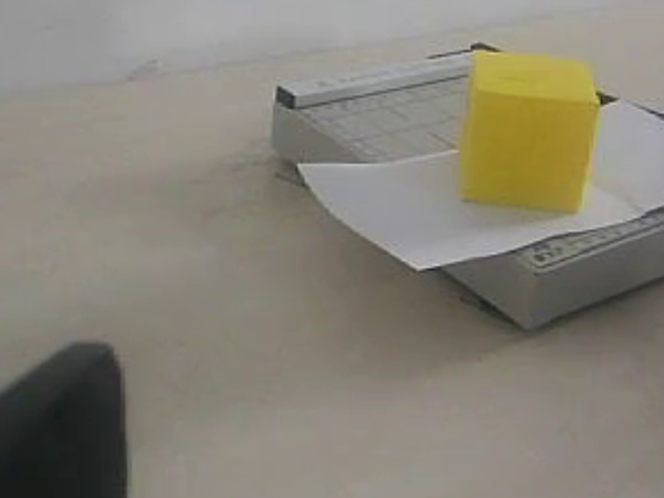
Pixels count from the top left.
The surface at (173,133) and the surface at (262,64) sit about 13.2 centimetres from each other.
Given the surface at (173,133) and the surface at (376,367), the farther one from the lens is the surface at (173,133).
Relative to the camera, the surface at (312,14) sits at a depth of 80.5 centimetres.
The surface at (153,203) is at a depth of 60.1 centimetres.
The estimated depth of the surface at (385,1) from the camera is 83.4 centimetres.
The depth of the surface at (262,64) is 78.6 centimetres.
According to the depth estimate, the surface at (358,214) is 52.8 centimetres from the camera.
